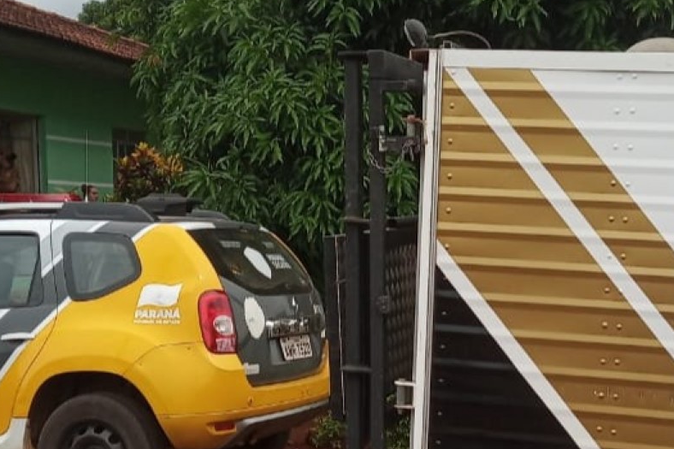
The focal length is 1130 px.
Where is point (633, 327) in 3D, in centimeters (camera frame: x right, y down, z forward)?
(96, 33, 357)

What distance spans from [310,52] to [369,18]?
1.63 feet

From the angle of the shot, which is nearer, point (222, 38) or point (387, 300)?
point (387, 300)

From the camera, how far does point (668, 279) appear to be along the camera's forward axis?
3534mm

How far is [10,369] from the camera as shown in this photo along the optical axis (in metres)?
6.54

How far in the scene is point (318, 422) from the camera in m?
8.51

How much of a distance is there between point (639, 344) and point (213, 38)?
594 centimetres

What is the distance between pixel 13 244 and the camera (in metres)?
6.85

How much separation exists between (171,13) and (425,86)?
18.8 feet

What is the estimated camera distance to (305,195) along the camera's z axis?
8.12m

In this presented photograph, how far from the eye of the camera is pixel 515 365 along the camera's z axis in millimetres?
3720

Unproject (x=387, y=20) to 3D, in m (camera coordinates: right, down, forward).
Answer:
(0.38, -1.47, 8.33)

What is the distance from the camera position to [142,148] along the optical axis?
14.2 meters

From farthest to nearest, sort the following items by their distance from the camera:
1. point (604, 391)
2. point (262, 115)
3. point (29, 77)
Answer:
1. point (29, 77)
2. point (262, 115)
3. point (604, 391)

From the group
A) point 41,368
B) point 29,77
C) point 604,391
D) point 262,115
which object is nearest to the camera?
point 604,391

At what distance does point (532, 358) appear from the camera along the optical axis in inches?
146

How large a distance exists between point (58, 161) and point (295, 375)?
10553mm

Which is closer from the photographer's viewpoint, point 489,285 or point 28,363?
point 489,285

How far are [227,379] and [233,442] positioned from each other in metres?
0.41

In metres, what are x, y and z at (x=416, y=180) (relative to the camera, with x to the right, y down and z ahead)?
(0.54, -0.29, 7.65)

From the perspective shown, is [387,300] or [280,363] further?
[280,363]

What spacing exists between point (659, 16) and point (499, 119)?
12.7 ft

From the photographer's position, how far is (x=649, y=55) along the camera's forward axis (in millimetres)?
3603
